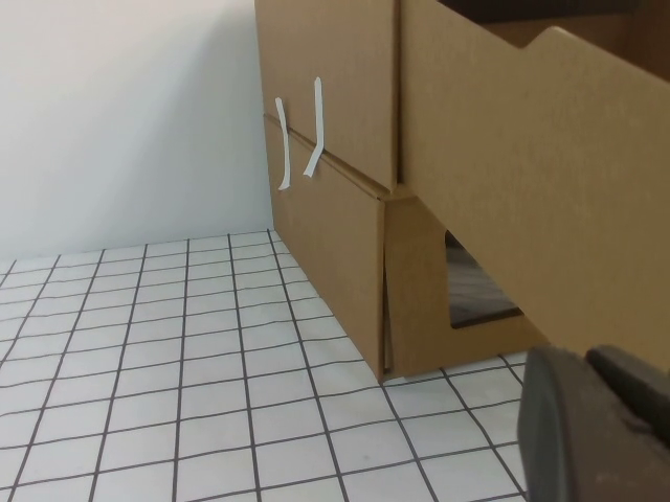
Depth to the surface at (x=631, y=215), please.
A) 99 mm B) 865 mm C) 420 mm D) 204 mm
D) 204 mm
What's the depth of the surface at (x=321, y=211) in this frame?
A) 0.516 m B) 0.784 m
A) 0.516 m
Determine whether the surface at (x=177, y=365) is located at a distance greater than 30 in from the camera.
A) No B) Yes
A) No
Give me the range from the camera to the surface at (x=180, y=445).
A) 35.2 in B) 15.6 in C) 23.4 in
B) 15.6 in
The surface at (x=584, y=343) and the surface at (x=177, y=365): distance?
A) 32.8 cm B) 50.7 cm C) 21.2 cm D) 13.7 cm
A) 32.8 cm
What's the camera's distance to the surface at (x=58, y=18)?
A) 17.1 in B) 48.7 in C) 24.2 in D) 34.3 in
C) 24.2 in
